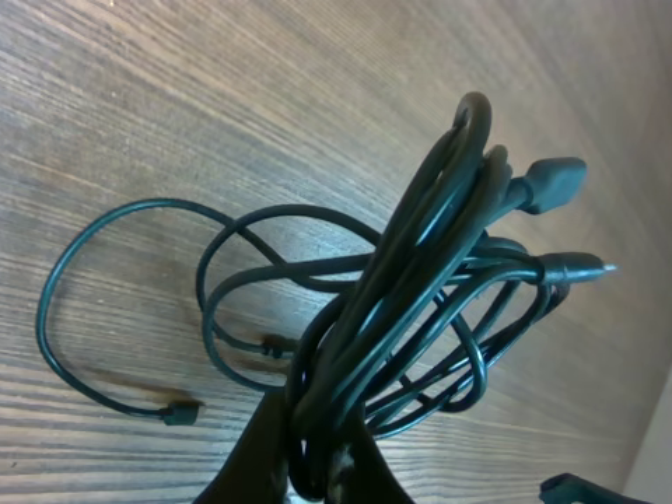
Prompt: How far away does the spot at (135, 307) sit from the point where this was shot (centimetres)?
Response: 19 centimetres, roughly.

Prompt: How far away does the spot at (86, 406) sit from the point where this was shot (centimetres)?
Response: 19 centimetres, roughly.

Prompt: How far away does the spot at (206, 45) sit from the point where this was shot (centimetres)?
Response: 19 centimetres, roughly.

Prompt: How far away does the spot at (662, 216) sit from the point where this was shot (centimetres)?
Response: 56 centimetres, roughly.

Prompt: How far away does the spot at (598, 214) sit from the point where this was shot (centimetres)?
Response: 45 centimetres, roughly.

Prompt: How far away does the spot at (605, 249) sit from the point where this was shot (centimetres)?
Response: 48 centimetres, roughly.

